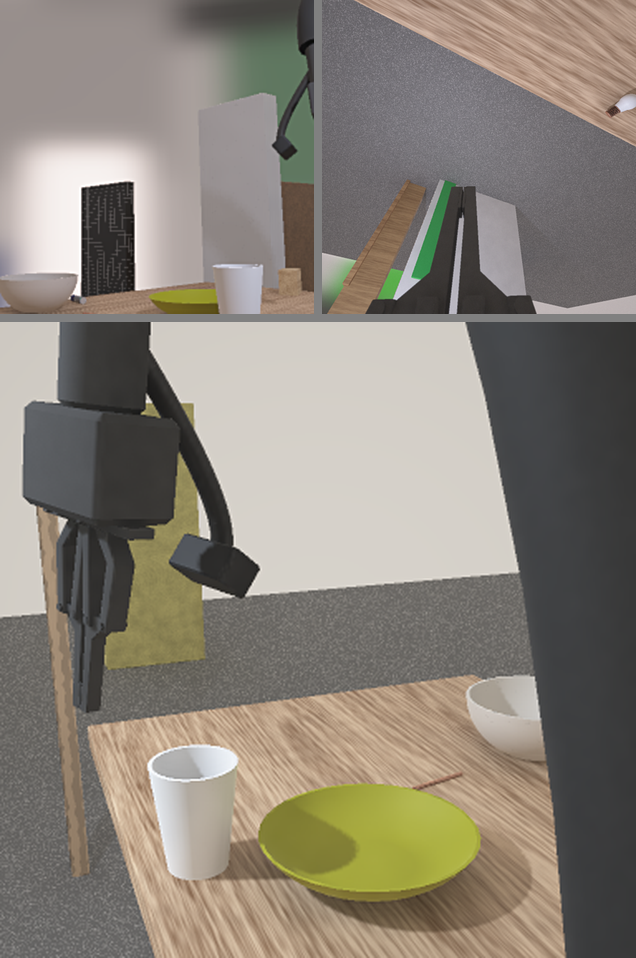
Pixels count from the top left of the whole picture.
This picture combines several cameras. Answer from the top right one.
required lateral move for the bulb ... right
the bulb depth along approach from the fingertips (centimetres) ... 16.3
